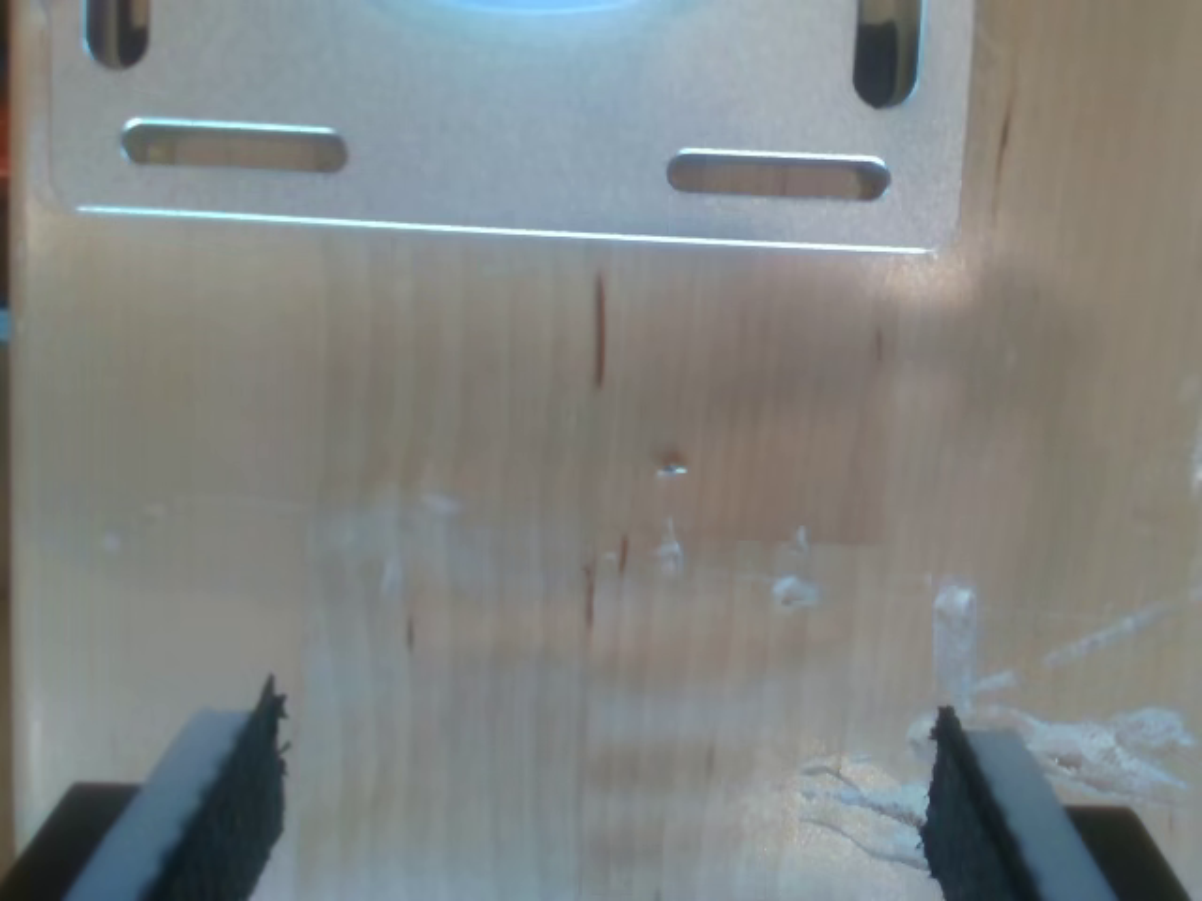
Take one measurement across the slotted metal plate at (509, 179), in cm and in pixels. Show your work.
True size ~ 12.9 cm
Opposite edges: (40, 127), (966, 127)
Size in the image = 966 - 40 = 926 px
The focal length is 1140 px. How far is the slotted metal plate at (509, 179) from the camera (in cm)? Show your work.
Depth = focal length * true size / size in the image = 1140 * 12.9 / 926 = 15.9 cm
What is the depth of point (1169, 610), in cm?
17.3
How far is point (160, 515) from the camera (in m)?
0.171
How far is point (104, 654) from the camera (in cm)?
17.3
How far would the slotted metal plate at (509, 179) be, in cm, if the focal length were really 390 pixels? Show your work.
Depth = focal length * true size / size in the image = 390 * 12.9 / 926 = 5.4 cm
